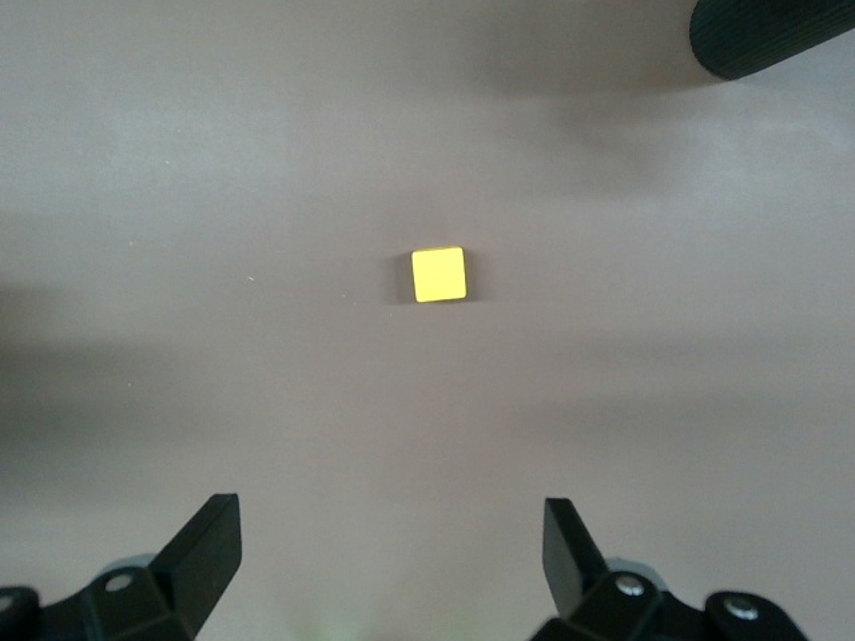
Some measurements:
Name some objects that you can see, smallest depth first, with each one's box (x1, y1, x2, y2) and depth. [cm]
dark green ribbed cylinder: [689, 0, 855, 80]; 44.6 cm
yellow cube: [411, 247, 466, 302]; 50.7 cm

